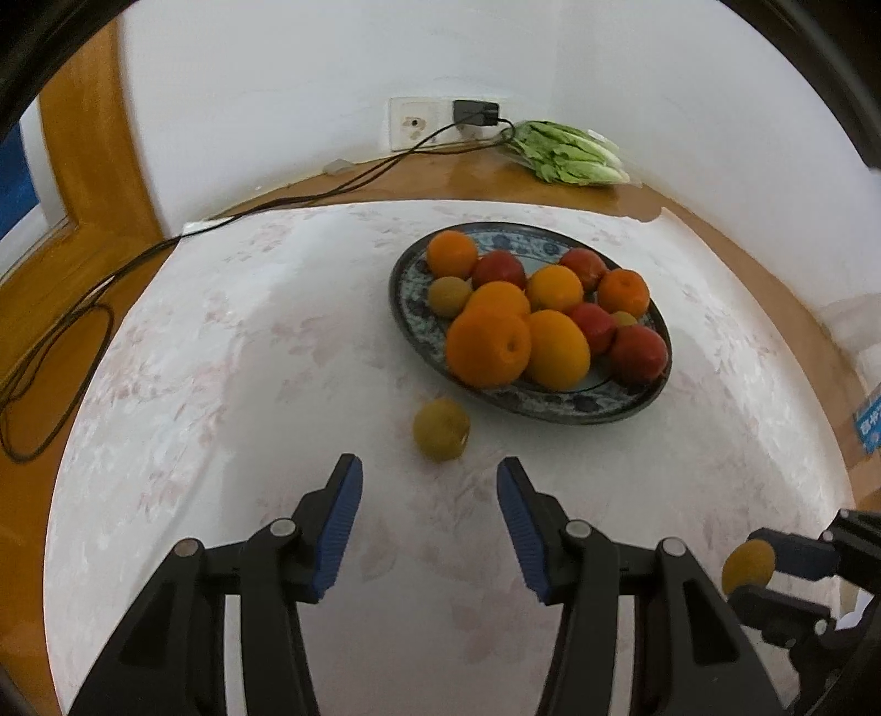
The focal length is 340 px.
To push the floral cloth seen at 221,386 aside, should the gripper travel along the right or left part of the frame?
Left.

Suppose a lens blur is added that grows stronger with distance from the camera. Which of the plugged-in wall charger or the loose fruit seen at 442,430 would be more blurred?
The plugged-in wall charger.

